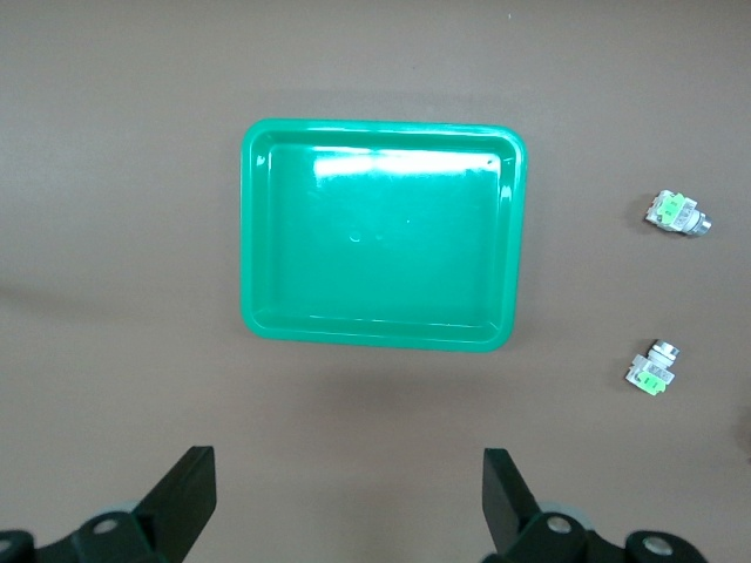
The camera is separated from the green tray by fifty-six centimetres.
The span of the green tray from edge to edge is thirty-three centimetres.
